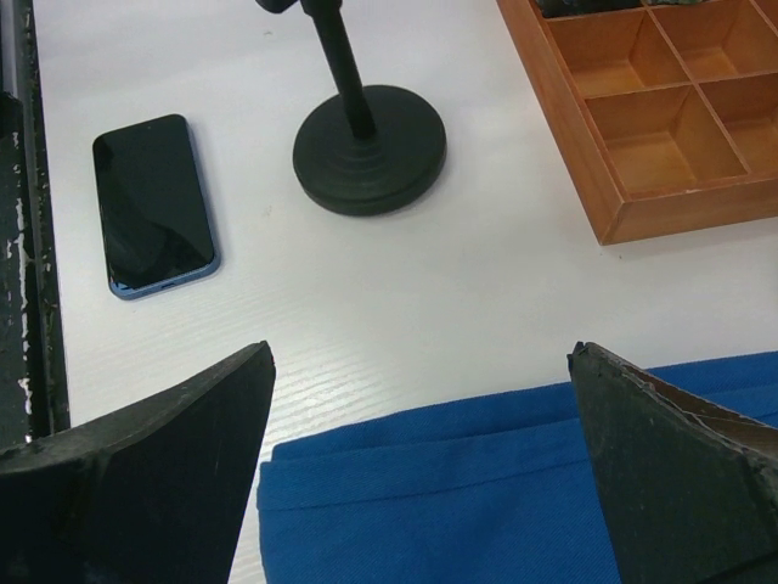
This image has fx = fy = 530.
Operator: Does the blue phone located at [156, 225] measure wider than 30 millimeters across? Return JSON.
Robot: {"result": true}
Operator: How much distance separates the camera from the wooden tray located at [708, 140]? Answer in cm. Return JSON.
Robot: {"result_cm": 36.0}
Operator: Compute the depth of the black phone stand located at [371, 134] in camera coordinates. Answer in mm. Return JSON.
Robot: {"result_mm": 374}
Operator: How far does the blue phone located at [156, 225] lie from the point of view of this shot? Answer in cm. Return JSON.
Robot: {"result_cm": 35.7}
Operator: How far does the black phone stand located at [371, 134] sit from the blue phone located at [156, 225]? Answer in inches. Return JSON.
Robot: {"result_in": 6.3}
